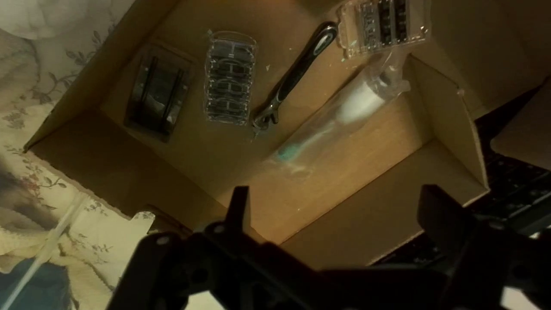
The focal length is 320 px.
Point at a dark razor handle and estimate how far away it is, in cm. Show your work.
Location: (297, 71)
Edge pixels: (259, 129), (335, 23)
Size in the image = sqrt((335 - 259)^2 + (129 - 23)^2) = 130 px
Physical size: about 12.3 cm
Distance from the camera = focal length * physical size / size in the image = 320 * 12.3 / 130 = 30.3 cm
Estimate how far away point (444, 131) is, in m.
0.303
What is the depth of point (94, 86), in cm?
26.8
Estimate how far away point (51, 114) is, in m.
0.232
